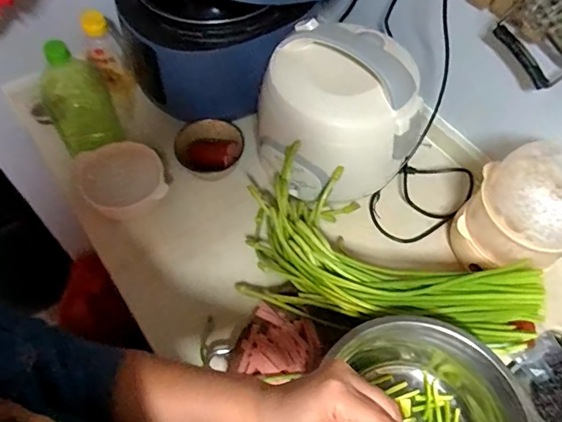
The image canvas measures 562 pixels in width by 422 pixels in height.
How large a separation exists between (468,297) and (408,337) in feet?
0.36

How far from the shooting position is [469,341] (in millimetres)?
518

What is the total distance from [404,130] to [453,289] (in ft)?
0.70

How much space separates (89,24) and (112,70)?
8.6cm

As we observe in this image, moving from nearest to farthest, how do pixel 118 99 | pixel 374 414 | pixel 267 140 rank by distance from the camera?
1. pixel 374 414
2. pixel 267 140
3. pixel 118 99

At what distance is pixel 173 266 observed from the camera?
0.69 m

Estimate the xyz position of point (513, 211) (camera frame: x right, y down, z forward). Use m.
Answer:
(0.288, 0.000, 0.578)

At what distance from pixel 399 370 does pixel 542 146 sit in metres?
0.33

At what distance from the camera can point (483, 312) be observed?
0.59 m

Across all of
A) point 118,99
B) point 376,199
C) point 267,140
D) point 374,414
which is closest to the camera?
point 374,414

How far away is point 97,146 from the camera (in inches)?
29.94

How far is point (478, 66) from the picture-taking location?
0.79 meters

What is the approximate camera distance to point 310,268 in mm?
593

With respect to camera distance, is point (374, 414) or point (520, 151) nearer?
point (374, 414)

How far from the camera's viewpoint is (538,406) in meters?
0.63

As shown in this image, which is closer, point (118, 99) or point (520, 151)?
point (520, 151)

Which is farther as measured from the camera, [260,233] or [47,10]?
[47,10]

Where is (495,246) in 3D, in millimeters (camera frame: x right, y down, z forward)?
(284, 48, 618)

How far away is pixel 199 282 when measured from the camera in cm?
68.0

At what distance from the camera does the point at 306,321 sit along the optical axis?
593 millimetres

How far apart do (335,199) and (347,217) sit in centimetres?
5.5

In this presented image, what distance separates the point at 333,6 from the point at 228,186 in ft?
1.30

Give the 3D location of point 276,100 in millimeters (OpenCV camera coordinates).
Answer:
(-6, -151, 638)
